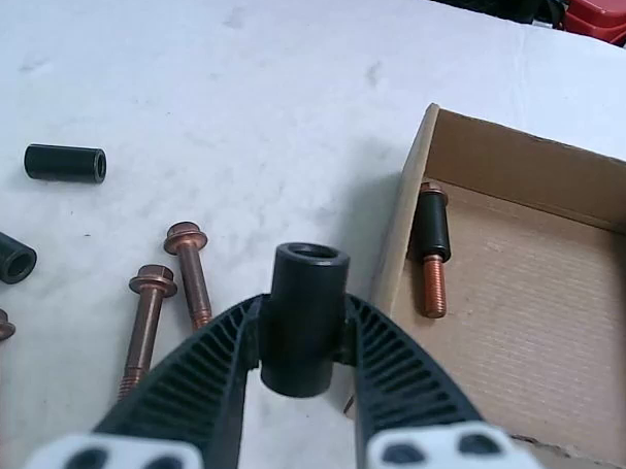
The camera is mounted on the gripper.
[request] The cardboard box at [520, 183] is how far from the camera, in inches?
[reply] Looks like 10.2 inches.
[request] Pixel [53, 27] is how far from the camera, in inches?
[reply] Looks like 12.9 inches.
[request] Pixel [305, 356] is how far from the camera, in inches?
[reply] Looks like 4.7 inches.
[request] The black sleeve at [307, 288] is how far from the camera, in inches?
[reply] Looks like 4.6 inches.
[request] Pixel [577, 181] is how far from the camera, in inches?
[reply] Looks like 9.7 inches.
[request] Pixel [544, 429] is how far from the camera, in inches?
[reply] Looks like 8.1 inches.
